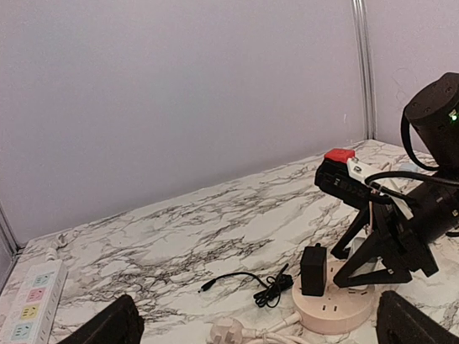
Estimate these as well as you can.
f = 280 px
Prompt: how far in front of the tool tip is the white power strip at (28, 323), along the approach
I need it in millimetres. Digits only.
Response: 88

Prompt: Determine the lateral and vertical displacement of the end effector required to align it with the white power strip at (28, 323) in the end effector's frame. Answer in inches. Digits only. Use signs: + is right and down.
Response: -13, 9

